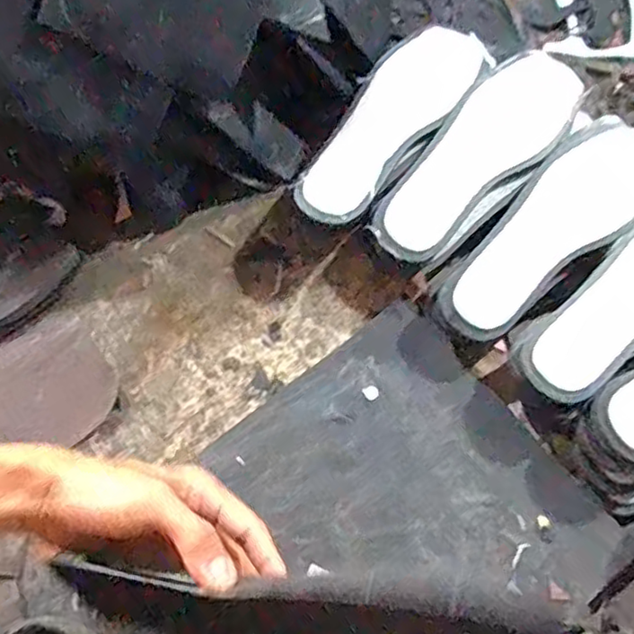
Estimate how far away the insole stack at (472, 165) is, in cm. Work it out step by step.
Opposite edges: (384, 249), (567, 66)
True span ~ 24.8 cm
Span in the image = sqrt((567 - 384)**2 + (249 - 66)**2) = 259 px
Focal length ~ 640 px
Distance = focal length * true span / span in the image = 640 * 24.8 / 259 = 61.3 cm
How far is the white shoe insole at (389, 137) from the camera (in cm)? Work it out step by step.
Opposite edges: (457, 30), (311, 219)
True span ~ 22.6 cm
Span in the image = sqrt((457 - 311)**2 + (219 - 30)**2) = 239 px
Distance = focal length * true span / span in the image = 640 * 22.6 / 239 = 60.5 cm
